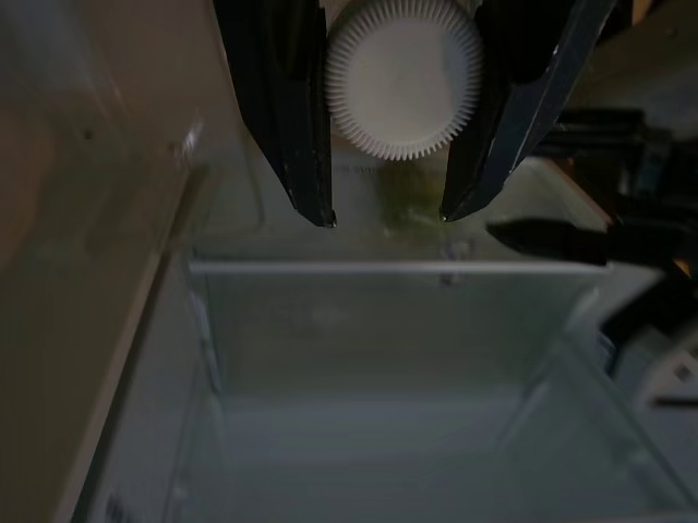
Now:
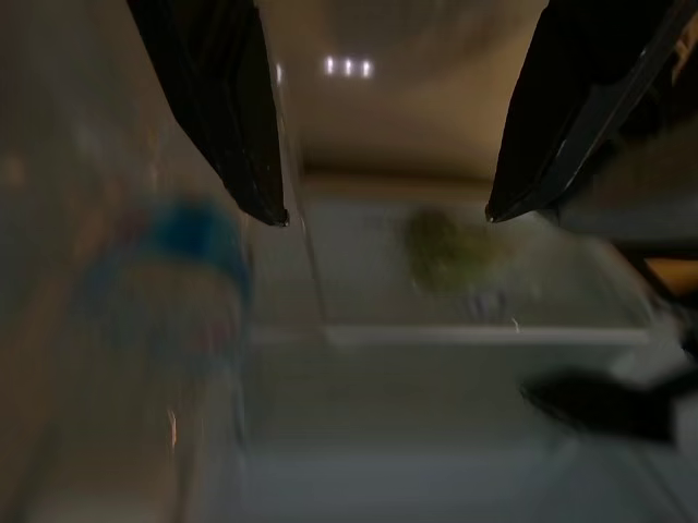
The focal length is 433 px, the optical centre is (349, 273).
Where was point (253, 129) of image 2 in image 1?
on the gripper
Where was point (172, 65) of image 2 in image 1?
on the gripper
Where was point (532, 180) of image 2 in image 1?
on the gripper
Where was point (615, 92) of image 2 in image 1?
on the gripper
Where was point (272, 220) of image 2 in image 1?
on the gripper
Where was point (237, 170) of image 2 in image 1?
on the gripper
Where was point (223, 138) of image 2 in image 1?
on the gripper
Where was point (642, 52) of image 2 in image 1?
on the gripper
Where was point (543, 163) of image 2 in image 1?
on the gripper
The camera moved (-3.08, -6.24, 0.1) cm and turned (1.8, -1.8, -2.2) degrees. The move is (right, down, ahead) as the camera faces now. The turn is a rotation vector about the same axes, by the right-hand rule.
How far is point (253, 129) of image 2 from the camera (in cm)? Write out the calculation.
Same point in image 1: it moves with the camera, so can't triangulate
Depth by eye ≈ 8.1 cm
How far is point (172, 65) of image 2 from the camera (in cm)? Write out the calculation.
Same point in image 1: it moves with the camera, so can't triangulate
Depth by eye ≈ 6.7 cm
